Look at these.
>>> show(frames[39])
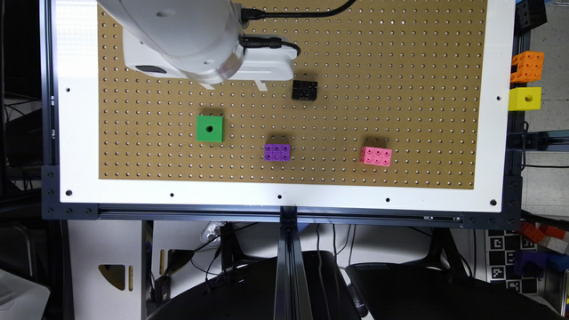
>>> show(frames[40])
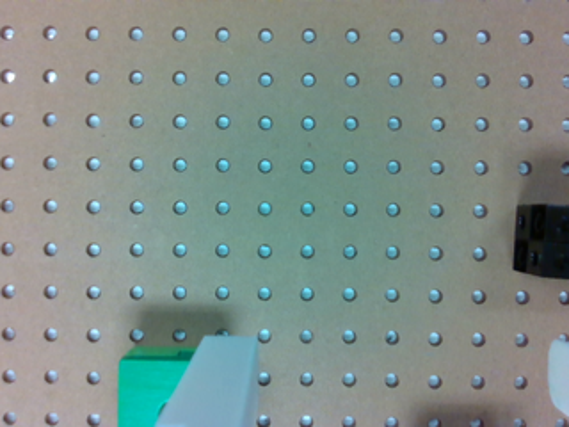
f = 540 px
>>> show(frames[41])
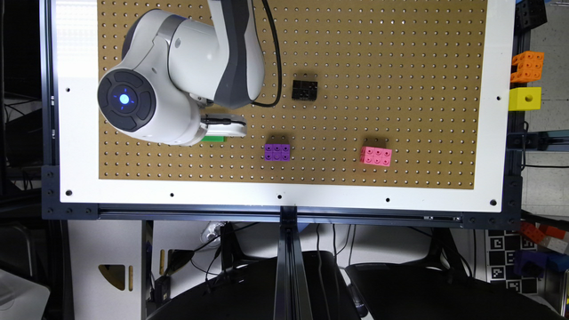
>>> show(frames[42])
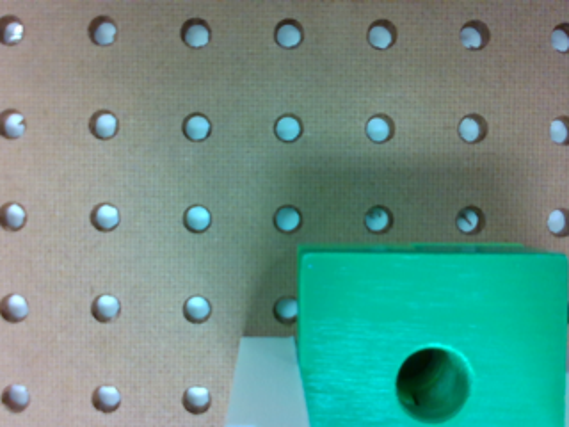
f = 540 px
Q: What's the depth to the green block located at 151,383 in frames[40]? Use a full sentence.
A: The camera sees the green block located at 151,383 in frames[40] at a depth of 11.3 inches.
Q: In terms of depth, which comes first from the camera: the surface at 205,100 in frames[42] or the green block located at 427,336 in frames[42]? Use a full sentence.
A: The surface at 205,100 in frames[42] and the green block located at 427,336 in frames[42] differ in depth, and the closer of them is the green block located at 427,336 in frames[42].
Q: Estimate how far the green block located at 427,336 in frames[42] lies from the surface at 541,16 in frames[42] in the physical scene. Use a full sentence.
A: The estimated distance from the green block located at 427,336 in frames[42] to the surface at 541,16 in frames[42] is 3.7 inches.
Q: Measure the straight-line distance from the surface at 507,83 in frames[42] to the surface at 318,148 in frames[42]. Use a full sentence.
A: The surface at 507,83 in frames[42] and the surface at 318,148 in frames[42] sit about 2.1 inches from each other.
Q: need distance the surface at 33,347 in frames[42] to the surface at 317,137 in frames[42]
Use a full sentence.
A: The estimated distance from the surface at 317,137 in frames[42] to the surface at 33,347 in frames[42] is 3.7 inches.
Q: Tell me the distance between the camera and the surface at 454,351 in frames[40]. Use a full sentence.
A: The range from the camera to the surface at 454,351 in frames[40] is 12.3 inches.
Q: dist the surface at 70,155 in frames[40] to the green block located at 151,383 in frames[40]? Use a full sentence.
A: The distance of the surface at 70,155 in frames[40] from the green block located at 151,383 in frames[40] is about 5.4 inches.
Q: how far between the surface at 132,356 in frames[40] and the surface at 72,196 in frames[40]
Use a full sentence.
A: The actual distance between the surface at 132,356 in frames[40] and the surface at 72,196 in frames[40] is close to 3.9 inches.
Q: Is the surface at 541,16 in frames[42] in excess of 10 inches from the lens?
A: No.
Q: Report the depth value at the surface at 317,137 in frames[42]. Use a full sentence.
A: Relative to the camera, the surface at 317,137 in frames[42] sits at a depth of 5.8 inches.
